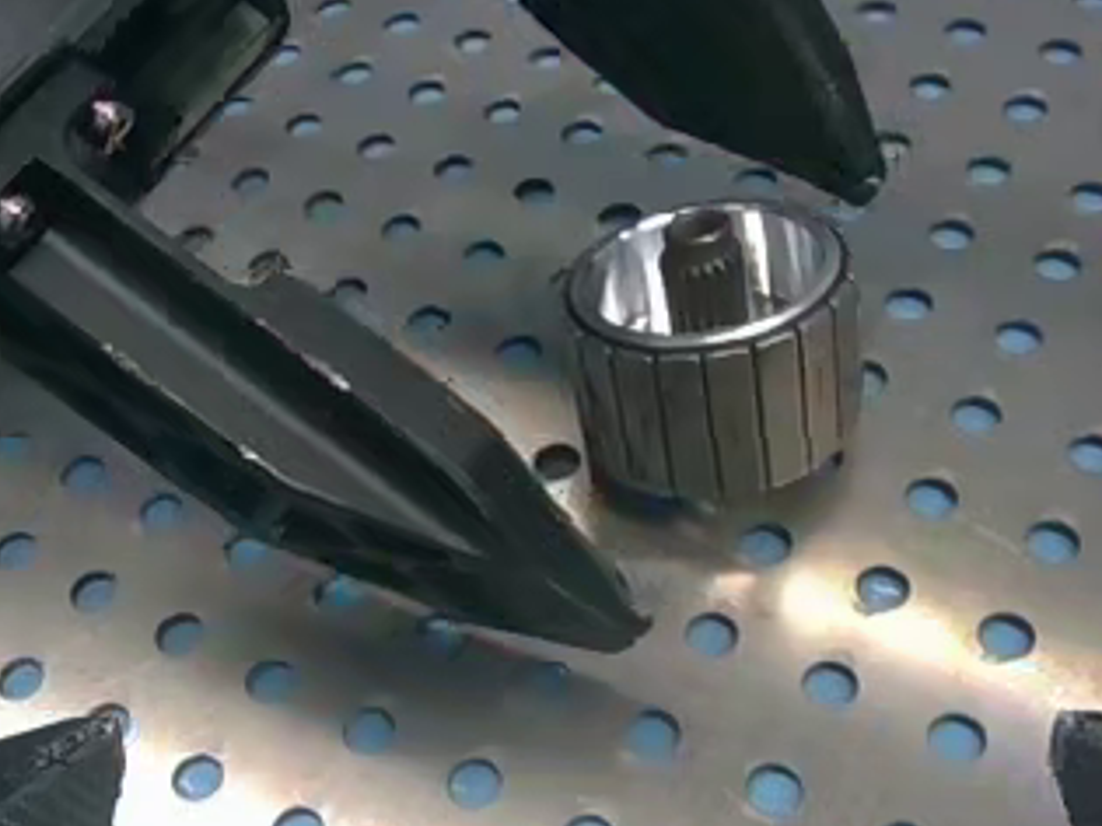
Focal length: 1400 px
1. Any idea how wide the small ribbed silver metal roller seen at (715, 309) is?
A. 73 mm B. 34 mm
B
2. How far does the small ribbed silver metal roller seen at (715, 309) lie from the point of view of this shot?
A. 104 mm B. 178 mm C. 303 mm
B
